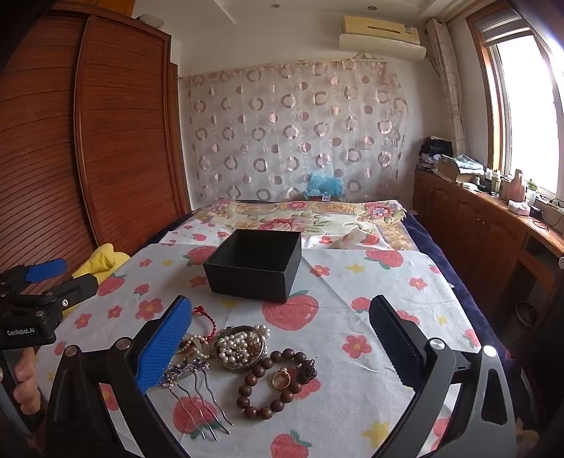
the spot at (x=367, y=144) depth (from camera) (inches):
73.2
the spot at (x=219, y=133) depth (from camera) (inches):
79.5
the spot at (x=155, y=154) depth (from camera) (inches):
42.9
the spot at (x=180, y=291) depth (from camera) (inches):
13.3
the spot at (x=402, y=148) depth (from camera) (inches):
70.9
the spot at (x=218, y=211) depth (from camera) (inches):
56.2
